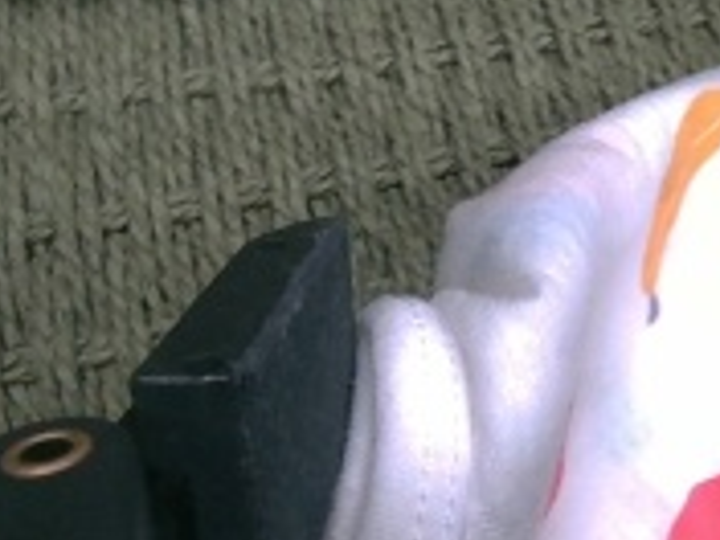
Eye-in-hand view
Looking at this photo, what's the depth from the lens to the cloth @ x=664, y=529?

12.8 cm

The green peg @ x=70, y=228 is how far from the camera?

no green peg in view

